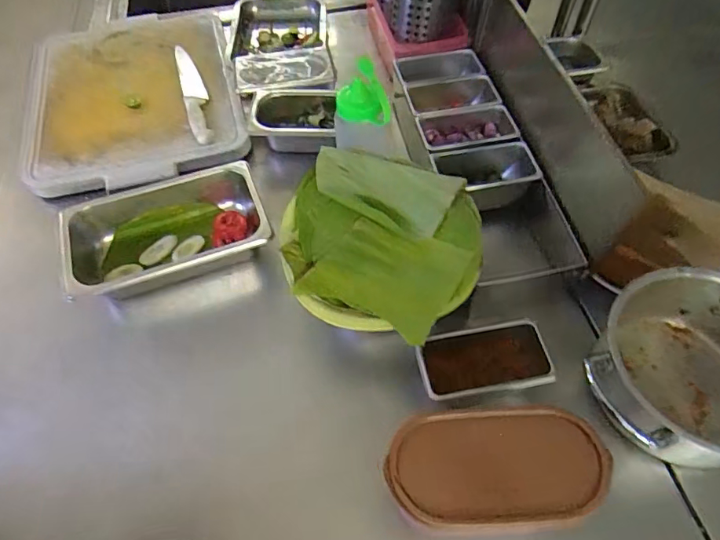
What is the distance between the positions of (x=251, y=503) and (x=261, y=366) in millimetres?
160

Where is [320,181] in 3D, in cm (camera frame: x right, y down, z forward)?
(-4.9, -11.1, 61.5)

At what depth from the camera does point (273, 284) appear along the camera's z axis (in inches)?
26.72

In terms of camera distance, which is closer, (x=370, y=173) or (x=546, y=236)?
(x=370, y=173)

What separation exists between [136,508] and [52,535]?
0.274ft

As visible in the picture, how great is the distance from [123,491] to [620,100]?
35.76 inches

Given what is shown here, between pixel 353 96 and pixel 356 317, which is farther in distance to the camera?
pixel 353 96

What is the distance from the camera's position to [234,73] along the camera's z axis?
0.895 metres

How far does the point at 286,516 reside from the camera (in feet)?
1.757

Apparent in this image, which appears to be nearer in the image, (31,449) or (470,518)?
(470,518)

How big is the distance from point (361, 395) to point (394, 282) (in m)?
0.152

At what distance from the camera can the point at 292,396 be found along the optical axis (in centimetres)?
60.6

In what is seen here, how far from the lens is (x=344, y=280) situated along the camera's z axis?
0.559 metres

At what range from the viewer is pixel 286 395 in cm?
60.7

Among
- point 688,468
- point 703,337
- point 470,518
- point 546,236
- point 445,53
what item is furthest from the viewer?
point 445,53

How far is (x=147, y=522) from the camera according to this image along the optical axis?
52.5cm

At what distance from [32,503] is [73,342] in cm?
19.3

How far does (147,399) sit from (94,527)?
0.140 meters

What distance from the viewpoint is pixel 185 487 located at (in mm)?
545

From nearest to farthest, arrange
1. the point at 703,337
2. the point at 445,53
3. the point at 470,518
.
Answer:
the point at 470,518, the point at 703,337, the point at 445,53

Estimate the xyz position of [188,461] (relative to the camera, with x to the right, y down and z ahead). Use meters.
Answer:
(-0.195, 0.218, 0.560)

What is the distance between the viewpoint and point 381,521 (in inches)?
20.50

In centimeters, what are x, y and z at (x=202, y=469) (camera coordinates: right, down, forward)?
(-17.9, 22.6, 55.6)
